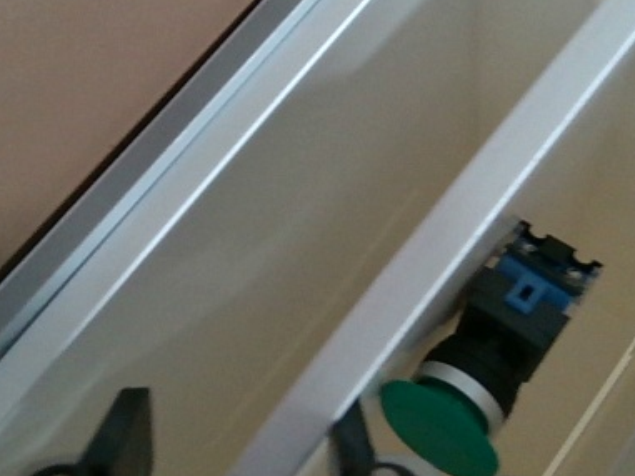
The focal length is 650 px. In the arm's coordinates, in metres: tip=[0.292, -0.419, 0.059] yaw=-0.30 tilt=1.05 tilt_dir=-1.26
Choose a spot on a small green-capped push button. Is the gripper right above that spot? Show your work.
Small green-capped push button: at (434, 420)
Where the gripper would land: (143, 327)
Error right in the picture ≈ 0.045 m
Error up in the picture ≈ -0.026 m
Picture right, in the arm's axes = (cos(yaw), sin(yaw)) = (cos(-0.30), sin(-0.30)) = (0.955, -0.296)
Picture up, in the arm's axes = (-sin(yaw), cos(yaw)) = (0.296, 0.955)
Move = error right · picture right + error up · picture up = 0.045 · (0.955, -0.296) + (-0.026) · (0.296, 0.955) = (0.035, -0.038) m
Target = tip + move = (0.292, -0.419) + (0.035, -0.038) = (0.327, -0.457) m
Length of the move = √(0.035² + (-0.038)²) = 0.052 m
Lined up (within 0.02 m)? 0.052 ≥ 0.02, so no
